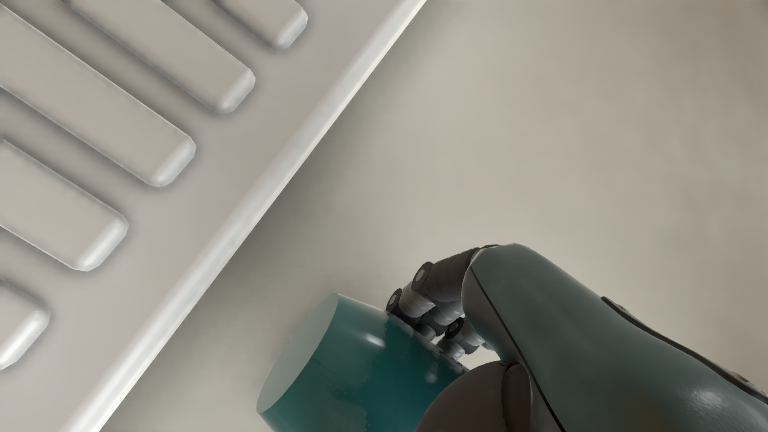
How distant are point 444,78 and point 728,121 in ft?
0.986

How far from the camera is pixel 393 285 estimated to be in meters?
0.252

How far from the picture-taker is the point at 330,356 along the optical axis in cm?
14.4

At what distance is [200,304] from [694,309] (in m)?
0.382

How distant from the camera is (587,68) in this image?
0.327 m

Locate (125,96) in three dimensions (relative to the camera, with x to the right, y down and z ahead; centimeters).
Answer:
(-8.8, -4.1, 13.5)

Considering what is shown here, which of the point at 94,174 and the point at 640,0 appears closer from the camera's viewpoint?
the point at 94,174

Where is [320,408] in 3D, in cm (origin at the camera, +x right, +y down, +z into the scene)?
(-2.2, 6.8, 14.0)

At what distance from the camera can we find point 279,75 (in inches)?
6.21

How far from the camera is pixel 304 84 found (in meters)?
0.161

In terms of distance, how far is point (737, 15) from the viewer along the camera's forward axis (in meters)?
0.402

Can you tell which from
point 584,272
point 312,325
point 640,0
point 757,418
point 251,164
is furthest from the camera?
point 640,0

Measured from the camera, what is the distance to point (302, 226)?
9.37 inches

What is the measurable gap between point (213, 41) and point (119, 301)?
0.320ft

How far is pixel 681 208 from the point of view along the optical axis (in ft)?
1.126

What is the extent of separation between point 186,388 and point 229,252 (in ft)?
0.341

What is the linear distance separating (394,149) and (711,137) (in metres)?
0.315

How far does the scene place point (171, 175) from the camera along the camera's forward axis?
139 mm

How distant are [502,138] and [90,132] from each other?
0.247 meters

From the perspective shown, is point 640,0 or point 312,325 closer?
point 312,325

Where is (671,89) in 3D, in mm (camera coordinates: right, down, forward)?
(259, -114, 357)

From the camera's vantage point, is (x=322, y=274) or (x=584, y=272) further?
(x=584, y=272)

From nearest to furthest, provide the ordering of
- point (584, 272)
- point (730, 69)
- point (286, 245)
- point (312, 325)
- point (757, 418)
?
point (757, 418) → point (312, 325) → point (286, 245) → point (584, 272) → point (730, 69)
